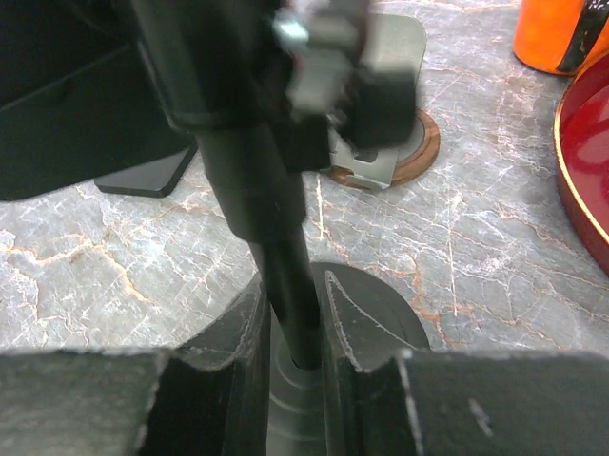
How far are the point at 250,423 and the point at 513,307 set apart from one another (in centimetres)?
15.9

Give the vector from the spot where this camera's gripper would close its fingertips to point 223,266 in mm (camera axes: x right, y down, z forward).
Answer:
(-48, 3, 86)

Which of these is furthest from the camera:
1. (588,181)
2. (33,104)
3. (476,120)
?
(476,120)

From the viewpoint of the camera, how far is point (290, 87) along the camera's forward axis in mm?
61

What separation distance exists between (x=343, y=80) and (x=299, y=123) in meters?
0.011

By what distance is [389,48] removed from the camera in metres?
0.213

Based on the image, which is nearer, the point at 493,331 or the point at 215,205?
the point at 493,331

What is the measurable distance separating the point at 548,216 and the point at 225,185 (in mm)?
214

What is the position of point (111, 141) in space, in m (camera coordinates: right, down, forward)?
(-0.052, -0.024, 0.101)

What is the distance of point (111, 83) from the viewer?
88 mm

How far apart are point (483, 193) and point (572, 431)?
0.752ft

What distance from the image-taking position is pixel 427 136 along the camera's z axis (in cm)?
26.2

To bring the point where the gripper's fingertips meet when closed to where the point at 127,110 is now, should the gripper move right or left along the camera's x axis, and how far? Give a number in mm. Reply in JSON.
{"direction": "left", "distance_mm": 43}

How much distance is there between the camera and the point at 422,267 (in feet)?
0.692

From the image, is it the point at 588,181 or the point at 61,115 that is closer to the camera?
the point at 61,115

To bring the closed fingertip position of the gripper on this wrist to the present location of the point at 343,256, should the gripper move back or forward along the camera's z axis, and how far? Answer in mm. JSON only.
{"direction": "forward", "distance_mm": 75}

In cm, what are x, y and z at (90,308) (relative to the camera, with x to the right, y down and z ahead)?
(-13.4, 5.0, 23.3)

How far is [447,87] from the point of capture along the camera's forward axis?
306 mm

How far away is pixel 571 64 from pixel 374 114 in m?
0.278

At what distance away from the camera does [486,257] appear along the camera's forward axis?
0.208 metres

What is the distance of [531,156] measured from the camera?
0.247 m

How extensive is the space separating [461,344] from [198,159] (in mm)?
234

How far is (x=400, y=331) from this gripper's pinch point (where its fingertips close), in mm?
69

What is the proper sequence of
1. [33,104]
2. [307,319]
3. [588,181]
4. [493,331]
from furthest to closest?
[588,181], [493,331], [307,319], [33,104]

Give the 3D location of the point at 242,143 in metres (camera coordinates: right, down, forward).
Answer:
(-0.011, -0.015, 0.067)

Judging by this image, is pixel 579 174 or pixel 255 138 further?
pixel 579 174

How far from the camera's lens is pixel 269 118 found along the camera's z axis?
6.4 cm
